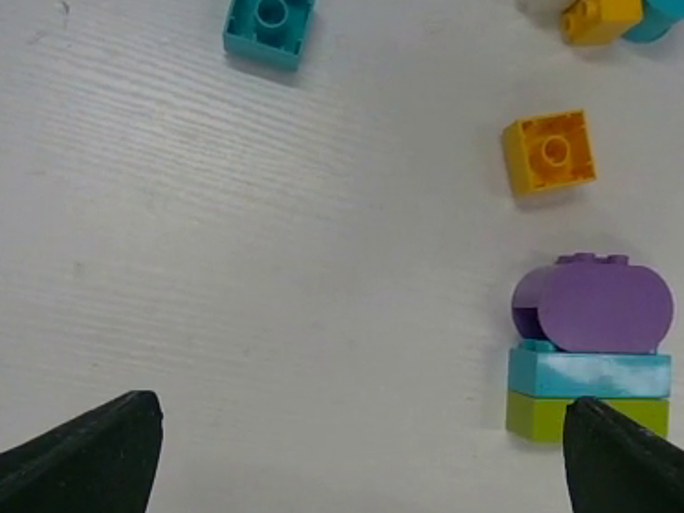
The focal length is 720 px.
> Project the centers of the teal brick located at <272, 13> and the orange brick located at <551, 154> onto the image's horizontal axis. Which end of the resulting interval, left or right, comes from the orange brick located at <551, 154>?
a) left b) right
b)
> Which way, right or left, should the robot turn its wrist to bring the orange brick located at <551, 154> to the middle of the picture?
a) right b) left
a)
